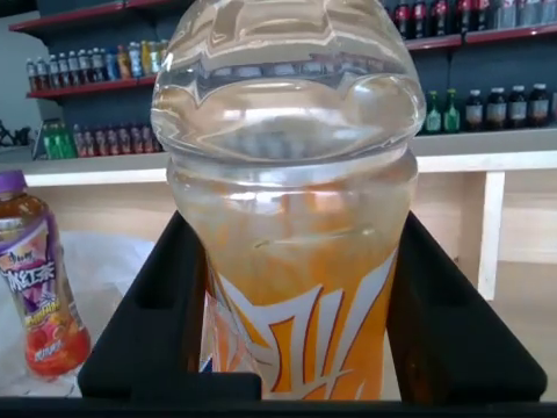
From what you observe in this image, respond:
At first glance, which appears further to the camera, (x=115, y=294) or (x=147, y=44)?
(x=147, y=44)

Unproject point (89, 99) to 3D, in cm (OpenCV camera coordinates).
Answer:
(-100.5, -58.4, 199.7)

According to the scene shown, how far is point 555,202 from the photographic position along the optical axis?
1.664 feet

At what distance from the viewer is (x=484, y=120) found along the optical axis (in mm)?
1657

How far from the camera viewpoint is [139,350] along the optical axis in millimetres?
72

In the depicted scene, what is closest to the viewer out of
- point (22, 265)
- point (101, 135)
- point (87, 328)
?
point (22, 265)

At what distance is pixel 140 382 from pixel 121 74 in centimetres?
202.1

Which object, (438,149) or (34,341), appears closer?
(34,341)

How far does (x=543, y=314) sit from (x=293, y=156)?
469 millimetres

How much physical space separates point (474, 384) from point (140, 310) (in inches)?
2.56

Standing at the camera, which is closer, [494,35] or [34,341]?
[34,341]

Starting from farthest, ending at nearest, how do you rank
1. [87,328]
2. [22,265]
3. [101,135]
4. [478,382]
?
[101,135] > [87,328] > [22,265] > [478,382]

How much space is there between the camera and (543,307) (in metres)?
0.443

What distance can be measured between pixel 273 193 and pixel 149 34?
2080 millimetres

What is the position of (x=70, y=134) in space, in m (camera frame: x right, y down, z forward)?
(-1.075, -0.386, 1.930)

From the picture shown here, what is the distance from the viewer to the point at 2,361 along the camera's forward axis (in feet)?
1.335

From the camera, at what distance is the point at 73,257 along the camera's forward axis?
478mm

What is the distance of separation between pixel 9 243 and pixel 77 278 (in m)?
0.141

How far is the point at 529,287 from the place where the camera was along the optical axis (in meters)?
0.483

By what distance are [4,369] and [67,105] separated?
197.1 cm

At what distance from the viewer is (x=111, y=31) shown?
73.50 inches

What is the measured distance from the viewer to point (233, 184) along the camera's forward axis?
0.086 m

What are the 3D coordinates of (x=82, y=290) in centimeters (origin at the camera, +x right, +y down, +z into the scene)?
(-25.0, 10.5, 48.0)
